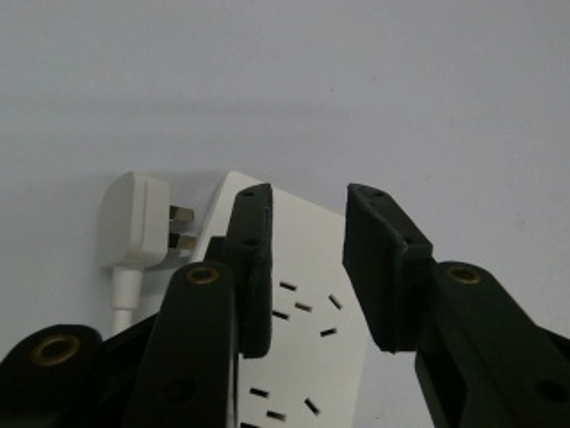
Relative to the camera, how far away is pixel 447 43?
0.932 feet

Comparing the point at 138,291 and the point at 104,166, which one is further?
the point at 104,166

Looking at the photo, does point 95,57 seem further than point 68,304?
Yes

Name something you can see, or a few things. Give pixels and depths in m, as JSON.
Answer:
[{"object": "power strip", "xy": [307, 295], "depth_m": 0.169}]

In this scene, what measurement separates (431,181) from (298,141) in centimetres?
9.0

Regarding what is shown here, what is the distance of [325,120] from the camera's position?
22.8 centimetres

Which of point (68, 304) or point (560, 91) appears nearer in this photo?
point (68, 304)

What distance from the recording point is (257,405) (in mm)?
149

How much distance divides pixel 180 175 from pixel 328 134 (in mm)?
89

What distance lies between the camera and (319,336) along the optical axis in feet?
0.543

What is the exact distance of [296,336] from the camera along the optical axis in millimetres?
162

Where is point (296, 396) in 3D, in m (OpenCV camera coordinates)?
(0.005, 0.074, 0.155)

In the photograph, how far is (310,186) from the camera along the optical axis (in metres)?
0.213

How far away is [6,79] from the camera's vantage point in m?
0.176

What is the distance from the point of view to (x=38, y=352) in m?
0.059

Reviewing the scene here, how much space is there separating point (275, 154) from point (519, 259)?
0.563 feet

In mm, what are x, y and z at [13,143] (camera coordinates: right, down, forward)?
(-120, -31, 169)

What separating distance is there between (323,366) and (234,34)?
0.606 feet
